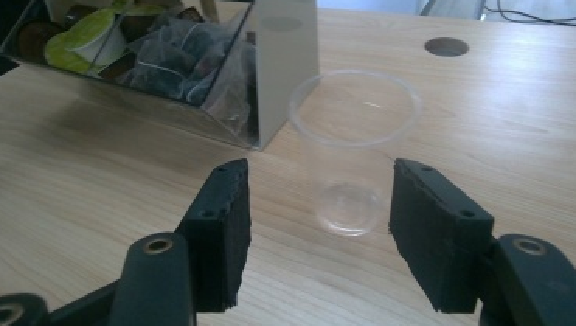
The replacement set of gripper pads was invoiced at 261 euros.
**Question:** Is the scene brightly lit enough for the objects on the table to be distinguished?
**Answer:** Yes, it is adequately lit.

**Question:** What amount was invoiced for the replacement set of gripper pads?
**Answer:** 261 euros

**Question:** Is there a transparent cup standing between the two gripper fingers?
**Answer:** Yes, there is.

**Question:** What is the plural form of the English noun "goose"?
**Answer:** Geese

**Question:** In terms of distance to the camera, which is greater: point (562, 157) or point (229, 246)?
**Answer:** point (562, 157)

**Question:** Please compute the straight-line distance between point (562, 157) and the tabletop @ (508, 135). Roughly is fine.
**Answer:** 4 cm

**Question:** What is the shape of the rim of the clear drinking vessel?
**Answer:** Circular

